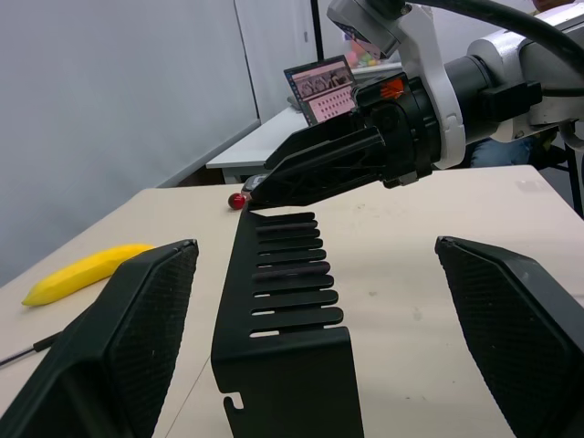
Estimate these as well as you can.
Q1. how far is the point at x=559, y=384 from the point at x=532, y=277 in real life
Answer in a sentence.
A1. I'd say 0.018 m.

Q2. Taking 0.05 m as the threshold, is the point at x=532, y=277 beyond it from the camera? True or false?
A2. True.

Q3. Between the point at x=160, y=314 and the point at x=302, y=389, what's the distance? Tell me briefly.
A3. Best guess: 0.052 m.

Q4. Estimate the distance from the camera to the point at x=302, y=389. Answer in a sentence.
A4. I'd estimate 0.101 m.

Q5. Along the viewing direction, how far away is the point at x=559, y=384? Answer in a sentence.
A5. The point at x=559, y=384 sits about 0.054 m away.

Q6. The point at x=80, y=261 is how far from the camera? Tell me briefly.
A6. 0.506 m from the camera.

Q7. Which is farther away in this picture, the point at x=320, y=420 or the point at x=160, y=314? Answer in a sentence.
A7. The point at x=320, y=420 is more distant.

